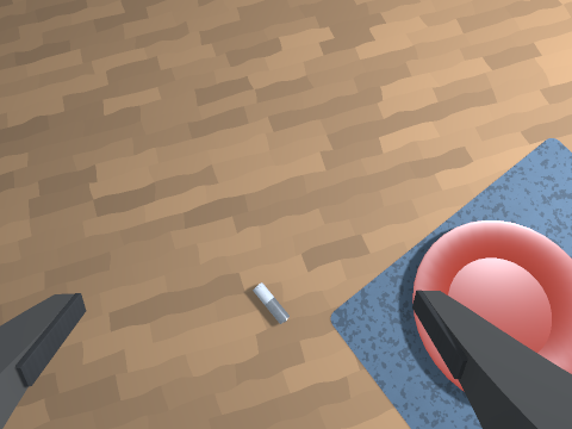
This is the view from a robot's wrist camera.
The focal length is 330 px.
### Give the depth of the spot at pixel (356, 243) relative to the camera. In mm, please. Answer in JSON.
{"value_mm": 408}

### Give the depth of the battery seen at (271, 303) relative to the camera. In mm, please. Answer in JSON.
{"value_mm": 375}

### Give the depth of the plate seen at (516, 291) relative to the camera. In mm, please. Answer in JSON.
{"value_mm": 389}

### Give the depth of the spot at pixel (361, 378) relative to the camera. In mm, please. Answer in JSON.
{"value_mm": 368}

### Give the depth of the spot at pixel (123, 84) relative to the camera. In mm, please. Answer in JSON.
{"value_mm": 466}

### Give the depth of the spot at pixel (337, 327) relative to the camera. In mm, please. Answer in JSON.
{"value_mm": 382}

